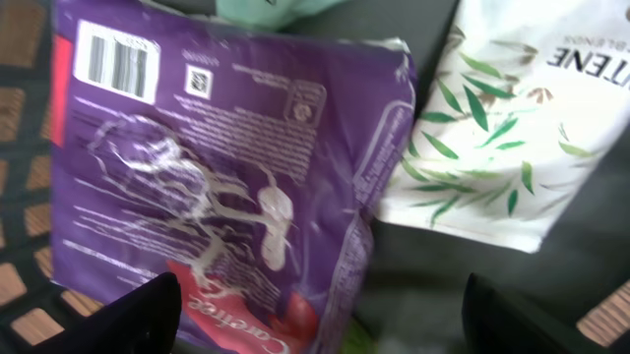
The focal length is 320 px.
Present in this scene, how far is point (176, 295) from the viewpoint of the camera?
0.093 meters

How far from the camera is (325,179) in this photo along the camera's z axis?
3.82 inches

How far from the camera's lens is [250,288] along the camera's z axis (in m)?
0.108

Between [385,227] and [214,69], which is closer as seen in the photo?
[214,69]

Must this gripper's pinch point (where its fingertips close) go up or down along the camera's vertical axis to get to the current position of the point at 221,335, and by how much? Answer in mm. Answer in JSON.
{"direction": "down", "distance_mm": 24}

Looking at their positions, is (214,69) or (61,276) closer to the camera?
(214,69)

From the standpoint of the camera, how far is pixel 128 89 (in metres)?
0.103

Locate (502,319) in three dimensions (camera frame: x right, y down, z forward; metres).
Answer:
(0.042, 0.032, 0.071)

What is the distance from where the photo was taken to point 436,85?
11.6 cm

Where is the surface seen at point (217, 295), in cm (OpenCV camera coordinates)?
(-3.5, 4.1, 11.1)

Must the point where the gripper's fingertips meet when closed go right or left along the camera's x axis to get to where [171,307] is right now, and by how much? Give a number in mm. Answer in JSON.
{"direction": "left", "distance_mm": 40}

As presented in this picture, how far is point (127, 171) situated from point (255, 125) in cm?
4.9

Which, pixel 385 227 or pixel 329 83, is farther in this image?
pixel 385 227

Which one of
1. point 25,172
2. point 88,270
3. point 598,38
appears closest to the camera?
point 598,38

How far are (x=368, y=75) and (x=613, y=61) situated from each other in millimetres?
66

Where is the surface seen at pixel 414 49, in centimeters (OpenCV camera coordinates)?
(4.0, -5.2, 12.9)

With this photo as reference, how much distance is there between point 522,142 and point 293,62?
0.245 feet

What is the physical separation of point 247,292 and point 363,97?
7.5cm

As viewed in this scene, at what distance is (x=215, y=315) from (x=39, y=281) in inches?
4.90

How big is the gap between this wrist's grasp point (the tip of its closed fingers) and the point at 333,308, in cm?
1.8

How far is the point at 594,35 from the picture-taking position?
89 millimetres

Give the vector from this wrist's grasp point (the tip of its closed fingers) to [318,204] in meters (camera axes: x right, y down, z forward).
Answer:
(0.002, -0.026, 0.003)

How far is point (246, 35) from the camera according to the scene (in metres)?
0.096

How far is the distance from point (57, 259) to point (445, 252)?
164 millimetres

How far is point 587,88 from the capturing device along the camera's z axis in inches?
3.56

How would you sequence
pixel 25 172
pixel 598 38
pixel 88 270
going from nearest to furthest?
pixel 598 38
pixel 88 270
pixel 25 172

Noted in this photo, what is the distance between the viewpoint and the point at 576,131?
94 millimetres
